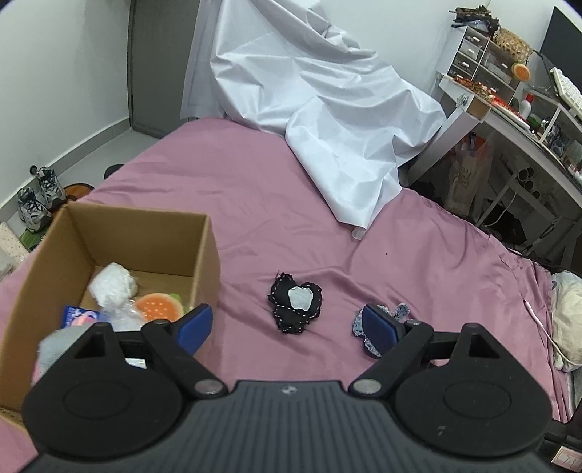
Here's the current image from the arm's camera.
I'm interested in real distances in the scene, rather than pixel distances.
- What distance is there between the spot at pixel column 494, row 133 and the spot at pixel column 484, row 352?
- I get 84.4 centimeters.
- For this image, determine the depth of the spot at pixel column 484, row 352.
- Close to 7.2 centimeters.
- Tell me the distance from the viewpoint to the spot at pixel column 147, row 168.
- Close to 36.8 centimeters.
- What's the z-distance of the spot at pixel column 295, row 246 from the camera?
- Depth: 33.0 centimeters.
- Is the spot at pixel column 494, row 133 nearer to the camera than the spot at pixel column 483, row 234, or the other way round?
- The spot at pixel column 483, row 234, I think.
